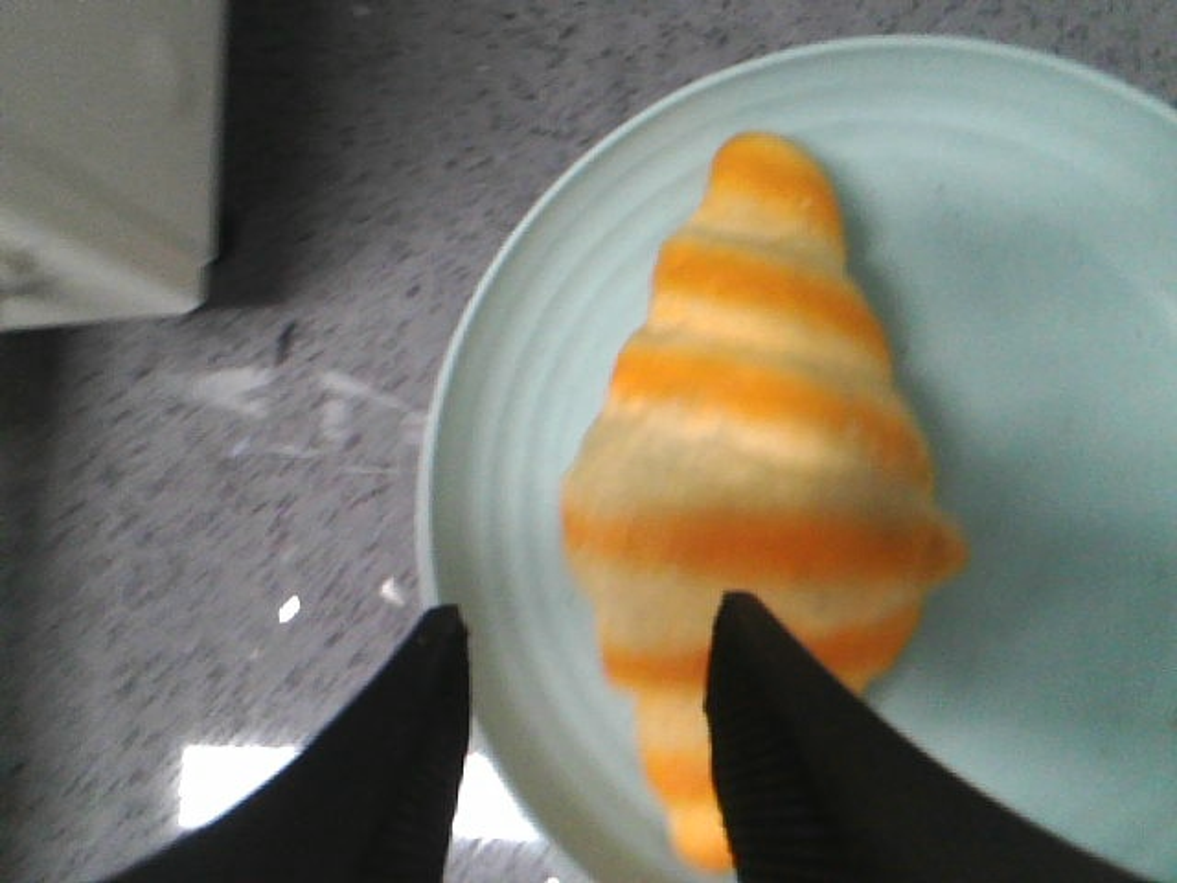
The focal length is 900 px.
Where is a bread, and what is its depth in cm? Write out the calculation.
Pixel: (754, 458)
Endpoints: (571, 562), (920, 431)
Size in pixels = sqrt((920 - 571)^2 + (562 - 431)^2) = 373 px
True size: about 7.9 cm
Distance from the camera = focal length * true size / size in pixels = 900 * 7.9 / 373 = 19.1 cm
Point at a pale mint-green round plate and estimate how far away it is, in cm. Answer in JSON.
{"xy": [1006, 175], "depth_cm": 21.3}
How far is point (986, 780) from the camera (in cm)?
20.0
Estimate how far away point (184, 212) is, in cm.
22.0
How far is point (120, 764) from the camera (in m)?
0.23
